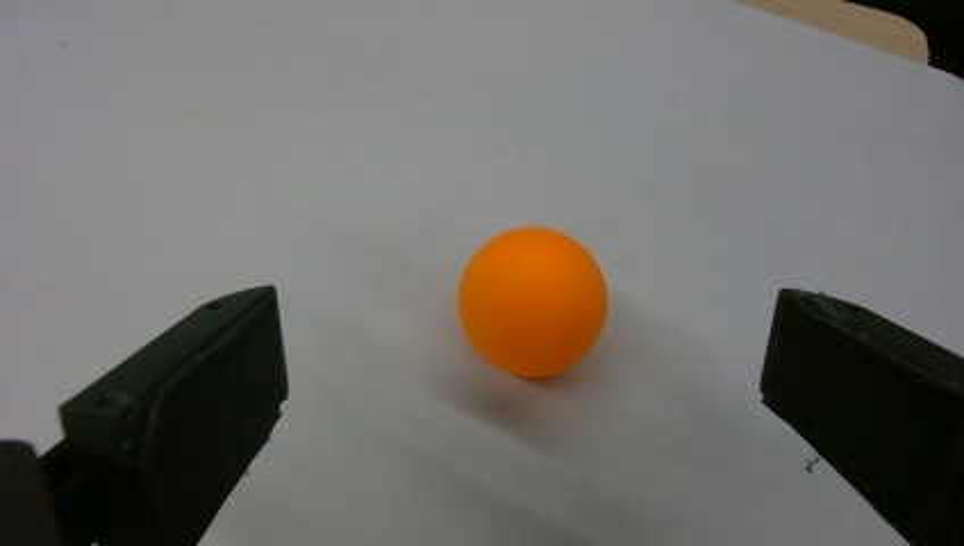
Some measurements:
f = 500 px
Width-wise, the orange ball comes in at 3.7 cm.
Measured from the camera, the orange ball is 11.7 cm away.
